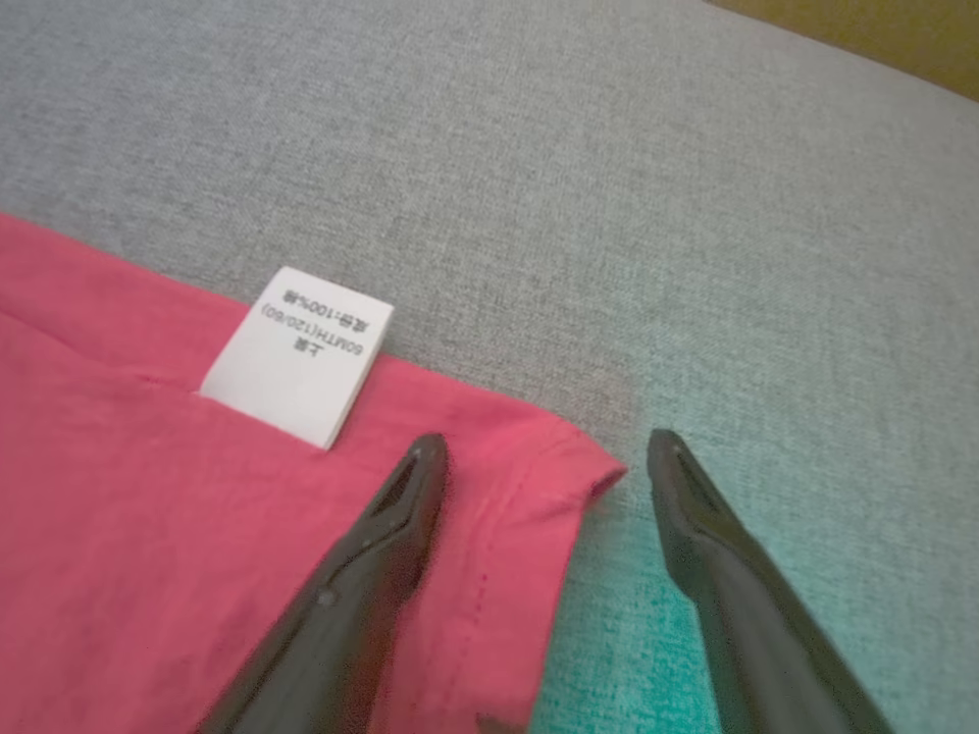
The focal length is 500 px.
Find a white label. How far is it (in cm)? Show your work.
Position in the image: (299, 355)
Endpoints: (264, 422), (330, 281)
Apparent size = sqrt((330 - 264)**2 + (422 - 281)**2) = 156 px
Real size ~ 3.1 cm
Depth = focal length * real size / apparent size = 500 * 3.1 / 156 = 9.9 cm
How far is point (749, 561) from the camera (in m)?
0.075
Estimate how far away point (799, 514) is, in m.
0.115
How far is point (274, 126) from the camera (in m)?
0.126
